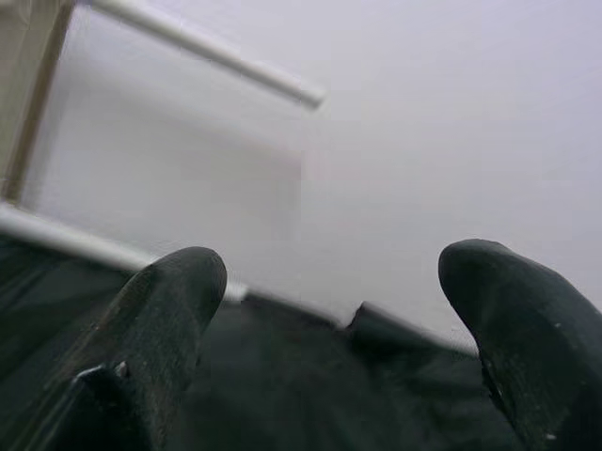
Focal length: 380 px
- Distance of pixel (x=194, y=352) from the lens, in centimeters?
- Around 8.3 cm.
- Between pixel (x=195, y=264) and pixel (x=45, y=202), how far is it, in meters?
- Around 0.665 m.
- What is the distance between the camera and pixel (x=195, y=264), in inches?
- Around 3.4 in.
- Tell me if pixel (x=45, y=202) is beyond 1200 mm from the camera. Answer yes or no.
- No.
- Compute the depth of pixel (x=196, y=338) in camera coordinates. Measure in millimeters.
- Around 83 mm.
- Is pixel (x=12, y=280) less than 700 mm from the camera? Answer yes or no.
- Yes.
